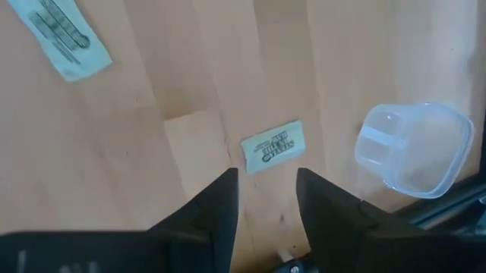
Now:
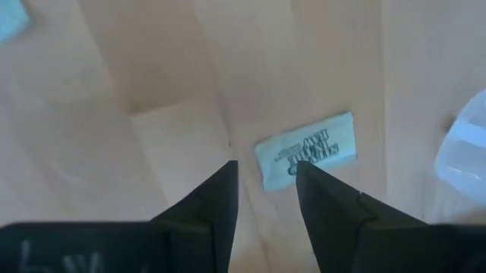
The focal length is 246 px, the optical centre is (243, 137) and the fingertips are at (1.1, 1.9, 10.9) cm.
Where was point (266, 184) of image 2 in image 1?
[248, 168]
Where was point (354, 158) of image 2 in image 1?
[304, 150]
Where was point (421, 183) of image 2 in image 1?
[347, 167]
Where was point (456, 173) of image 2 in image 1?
[368, 160]
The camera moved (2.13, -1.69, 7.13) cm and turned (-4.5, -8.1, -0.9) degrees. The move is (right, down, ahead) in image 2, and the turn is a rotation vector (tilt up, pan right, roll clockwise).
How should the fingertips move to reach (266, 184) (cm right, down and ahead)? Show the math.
In image 1: (248, 168)
Lens distortion: small
Without the rotation = (248, 168) rotated by (4.5, 8.1, 0.9) degrees = (283, 149)
Disparity in y = 149 - 184 = -35 px
Pixels from centre = 149 - 137 = 12 px
Depth = (focal length * move down - pixels from centre * move ahead) / disparity = (246 * (-1.69) - 12 * 7.13) / (-35) = (-415.74 - 85.56) / (-35) = -501.3 / (-35) = 14.3 cm
Right of the camera = (x - centre x) * depth / focal length = (266 - 243) * 14.3 / 246 = 1.3 cm
Down from the camera = (y - centre y) * depth / focal length = (184 - 137) * 14.3 / 246 = 2.7 cm
From the fingertips = (right, down, depth) - fingertips = (1.3, 2.7, 14.3) - (1.1, 1.9, 10.9) = (0.2, 0.8, 3.4) cm
Is that point where the fingertips would close? no
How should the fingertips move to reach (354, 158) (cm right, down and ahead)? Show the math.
In image 1: (304, 150)
Lens distortion: small
Without the rotation = (304, 150) rotated by (4.5, 8.1, 0.9) degrees = (342, 132)
Disparity in y = 132 - 158 = -26 px
Pixels from centre = 132 - 137 = -5 px
Depth = (focal length * move down - pixels from centre * move ahead) / disparity = (246 * (-1.69) - (-5) * 7.13) / (-26) = (-415.74 - (-35.65)) / (-26) = -380.09 / (-26) = 14.6 cm
Right of the camera = (x - centre x) * depth / focal length = (354 - 243) * 14.6 / 246 = 6.6 cm
Down from the camera = (y - centre y) * depth / focal length = (158 - 137) * 14.6 / 246 = 1.2 cm
From the fingertips = (right, down, depth) - fingertips = (6.6, 1.2, 14.6) - (1.1, 1.9, 10.9) = (5.5, -0.7, 3.7) cm
Is that point where the fingertips would close? no
